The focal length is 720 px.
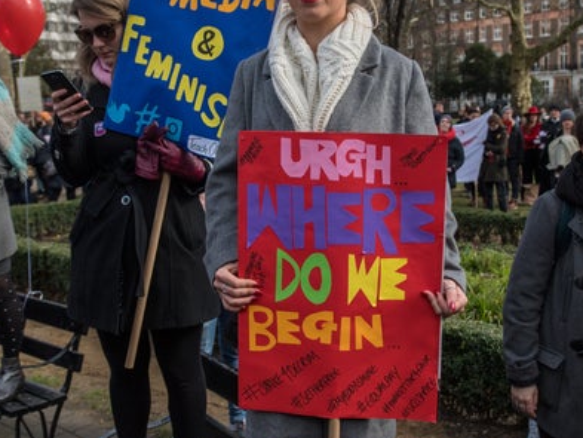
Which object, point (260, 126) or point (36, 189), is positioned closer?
point (260, 126)

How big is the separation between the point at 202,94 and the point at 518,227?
268 inches

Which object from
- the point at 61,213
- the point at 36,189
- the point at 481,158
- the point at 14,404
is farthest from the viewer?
the point at 36,189

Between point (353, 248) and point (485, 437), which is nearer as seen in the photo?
point (353, 248)

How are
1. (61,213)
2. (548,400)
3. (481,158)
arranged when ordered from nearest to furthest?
(548,400)
(61,213)
(481,158)

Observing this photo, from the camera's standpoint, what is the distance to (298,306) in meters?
1.79

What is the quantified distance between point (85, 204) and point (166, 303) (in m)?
0.45

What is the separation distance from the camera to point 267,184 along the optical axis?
176 cm

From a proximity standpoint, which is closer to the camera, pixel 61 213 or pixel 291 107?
pixel 291 107

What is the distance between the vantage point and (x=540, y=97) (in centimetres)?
5843

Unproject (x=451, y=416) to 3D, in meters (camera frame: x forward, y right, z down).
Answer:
(4.19, 0.94, 1.16)

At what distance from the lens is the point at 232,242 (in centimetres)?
188

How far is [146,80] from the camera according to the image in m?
2.50

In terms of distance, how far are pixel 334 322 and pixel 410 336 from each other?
19 centimetres

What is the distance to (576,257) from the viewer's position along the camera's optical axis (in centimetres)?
222

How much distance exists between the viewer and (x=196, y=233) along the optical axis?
260 centimetres

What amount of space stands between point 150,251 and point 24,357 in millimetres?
3636

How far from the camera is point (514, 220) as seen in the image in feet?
28.4

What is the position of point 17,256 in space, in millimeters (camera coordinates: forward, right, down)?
(7581, -2780, 372)

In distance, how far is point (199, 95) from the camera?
2.59m

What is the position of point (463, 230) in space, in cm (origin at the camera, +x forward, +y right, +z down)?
(930, 226, 16)

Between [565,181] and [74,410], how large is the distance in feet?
11.2

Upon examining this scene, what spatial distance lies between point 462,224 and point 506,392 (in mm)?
5568
